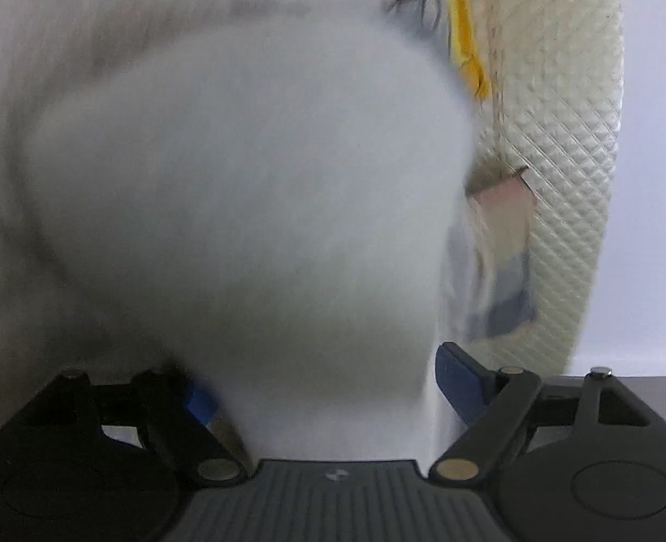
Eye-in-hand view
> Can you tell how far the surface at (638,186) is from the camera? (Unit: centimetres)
102.3
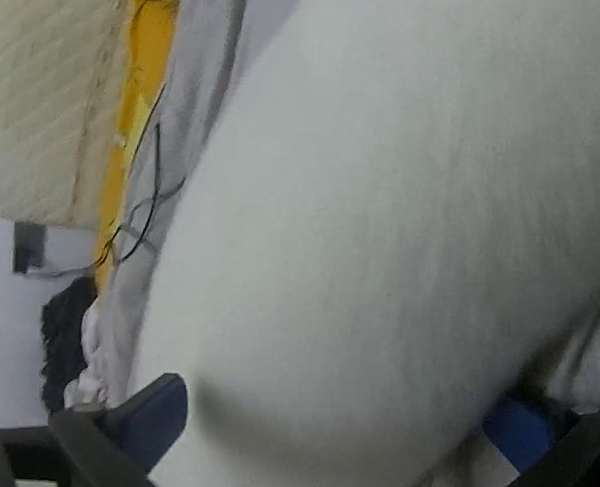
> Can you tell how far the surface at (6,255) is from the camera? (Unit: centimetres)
127.1
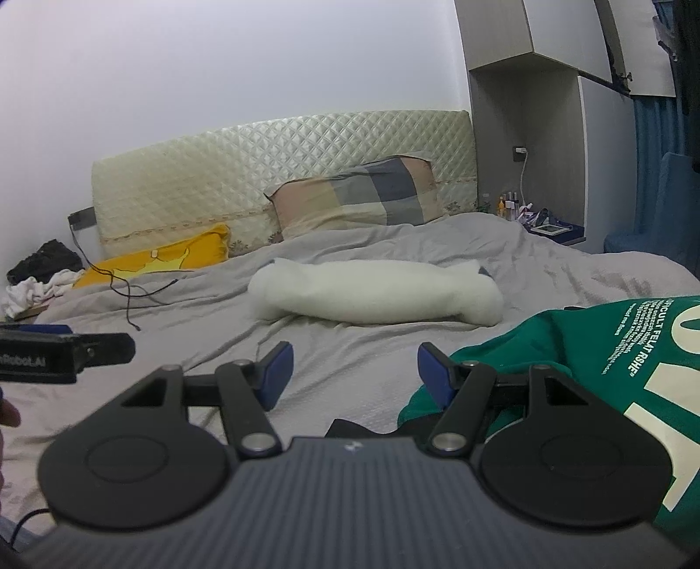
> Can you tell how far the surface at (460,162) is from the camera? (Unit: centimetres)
145.3
